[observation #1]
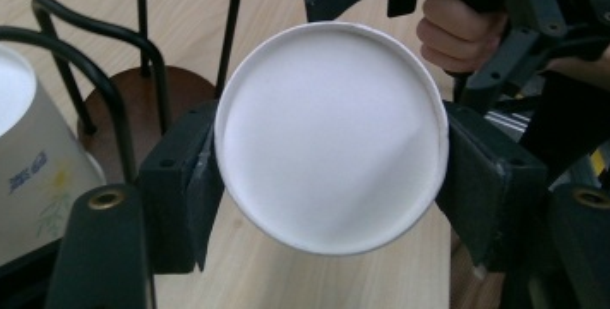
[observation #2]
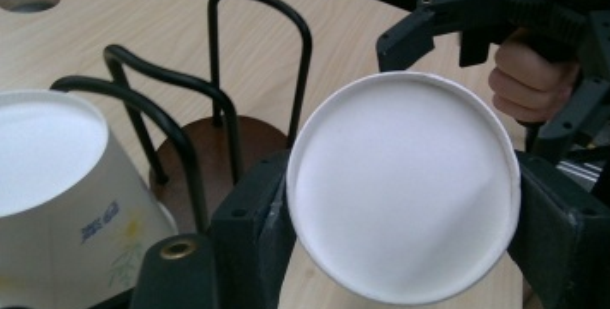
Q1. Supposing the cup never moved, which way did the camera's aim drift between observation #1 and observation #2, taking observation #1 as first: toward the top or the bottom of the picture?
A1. the top

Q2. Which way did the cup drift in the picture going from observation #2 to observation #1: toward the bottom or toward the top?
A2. toward the top

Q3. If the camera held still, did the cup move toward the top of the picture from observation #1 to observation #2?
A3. no

